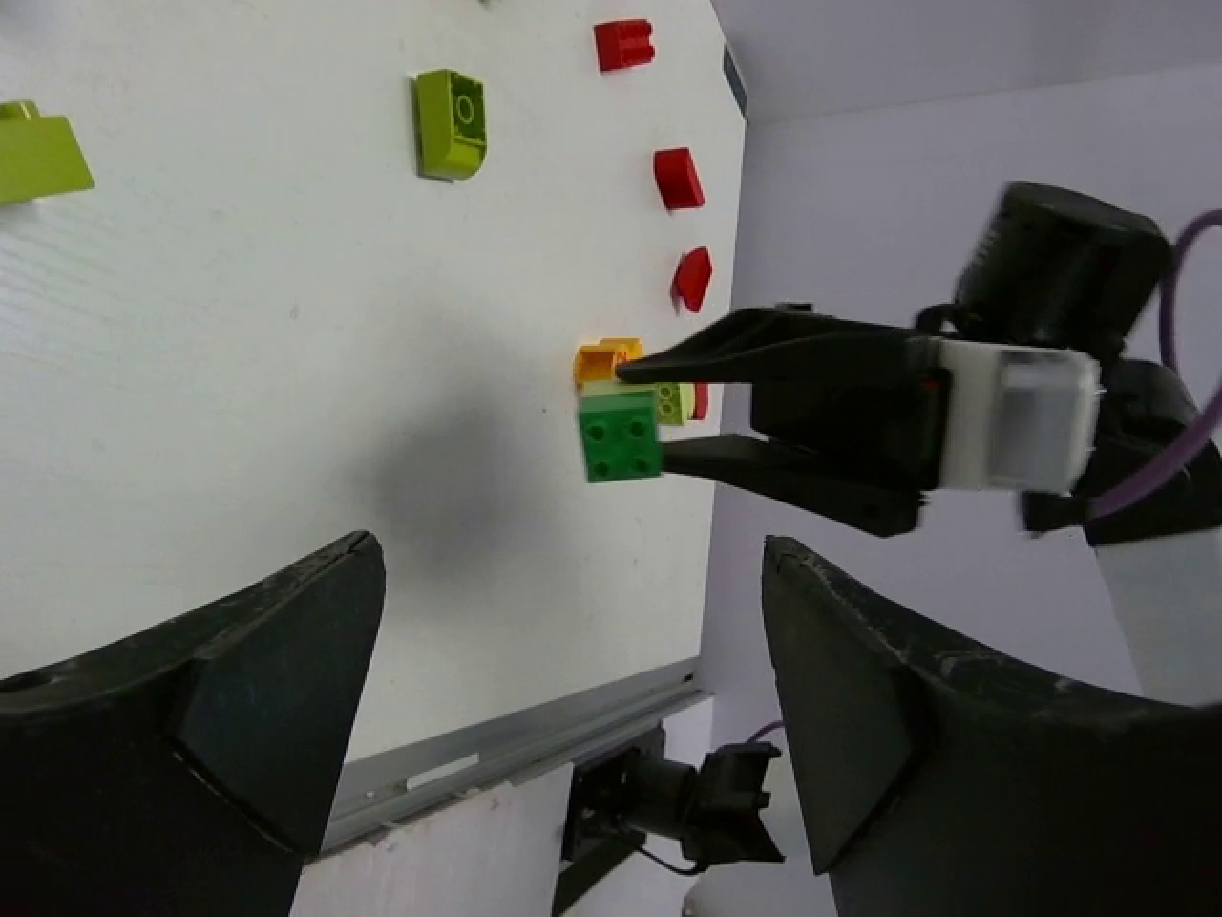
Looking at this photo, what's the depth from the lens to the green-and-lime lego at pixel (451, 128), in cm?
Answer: 37.1 cm
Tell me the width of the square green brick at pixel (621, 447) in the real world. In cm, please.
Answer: 3.0 cm
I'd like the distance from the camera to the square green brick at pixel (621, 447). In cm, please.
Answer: 30.7 cm
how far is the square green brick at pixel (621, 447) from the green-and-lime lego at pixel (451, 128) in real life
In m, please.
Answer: 0.191 m
